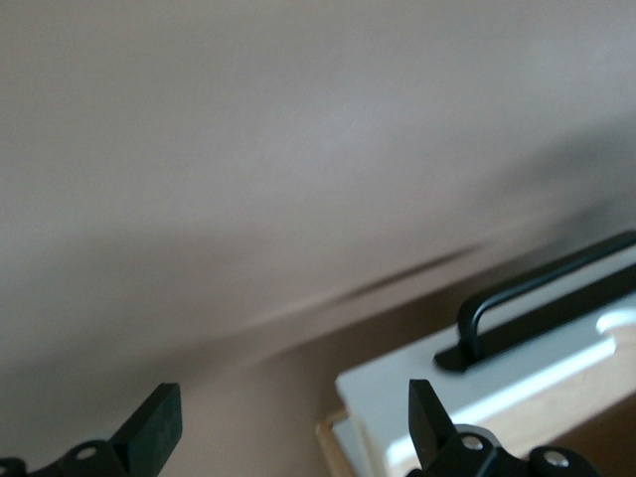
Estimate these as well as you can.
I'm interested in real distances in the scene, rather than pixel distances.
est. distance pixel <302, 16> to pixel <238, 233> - 19.4 cm
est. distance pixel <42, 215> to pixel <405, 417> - 29.1 cm
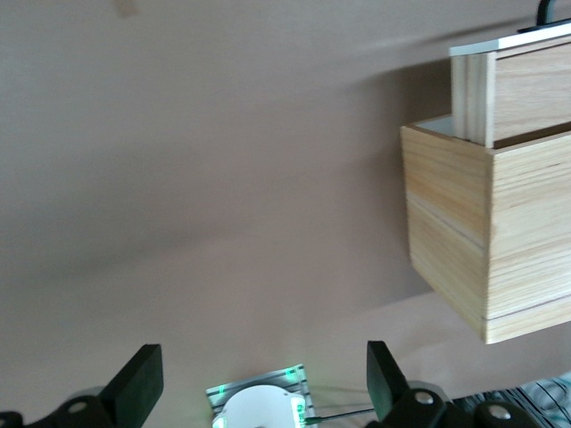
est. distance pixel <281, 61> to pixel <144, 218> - 29.7 cm
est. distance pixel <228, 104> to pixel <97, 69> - 16.6 cm
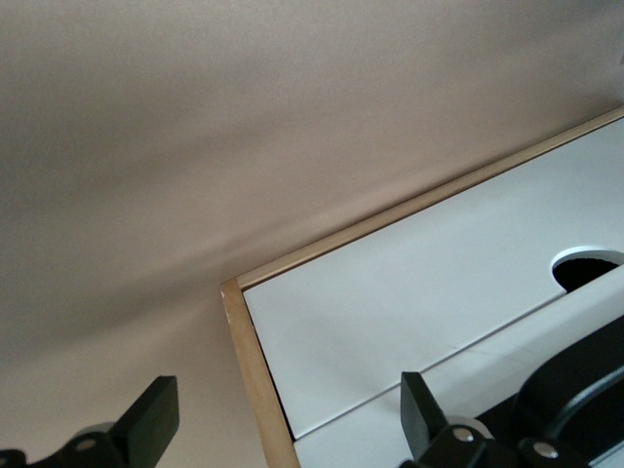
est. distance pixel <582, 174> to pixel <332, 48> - 17.3 cm
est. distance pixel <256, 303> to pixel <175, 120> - 10.5 cm
